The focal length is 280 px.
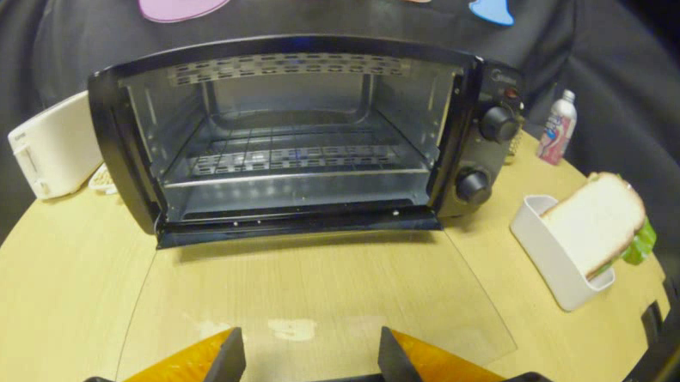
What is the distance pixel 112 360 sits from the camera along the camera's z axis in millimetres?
122

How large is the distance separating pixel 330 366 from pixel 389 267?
4.41 inches

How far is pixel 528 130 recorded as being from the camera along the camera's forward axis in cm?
83.2

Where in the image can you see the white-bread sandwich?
[593,223]

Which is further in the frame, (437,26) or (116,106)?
(437,26)

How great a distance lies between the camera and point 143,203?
0.643 ft

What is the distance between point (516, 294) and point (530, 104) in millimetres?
874

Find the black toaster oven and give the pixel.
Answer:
[292,140]

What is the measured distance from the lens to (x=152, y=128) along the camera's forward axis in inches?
7.44

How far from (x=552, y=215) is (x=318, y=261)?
0.30m

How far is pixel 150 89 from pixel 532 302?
39.9 centimetres

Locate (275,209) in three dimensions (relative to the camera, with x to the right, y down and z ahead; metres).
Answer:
(-0.056, 0.018, 0.242)

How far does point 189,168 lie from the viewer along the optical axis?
0.26 metres

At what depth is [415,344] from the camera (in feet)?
0.37

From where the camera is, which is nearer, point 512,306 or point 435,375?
point 435,375

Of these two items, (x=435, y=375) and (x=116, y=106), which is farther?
(x=116, y=106)

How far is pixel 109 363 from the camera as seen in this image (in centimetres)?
11.9

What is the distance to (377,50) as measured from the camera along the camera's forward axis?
16.6 cm

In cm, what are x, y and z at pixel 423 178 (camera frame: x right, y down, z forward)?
(8.3, -1.6, 27.3)
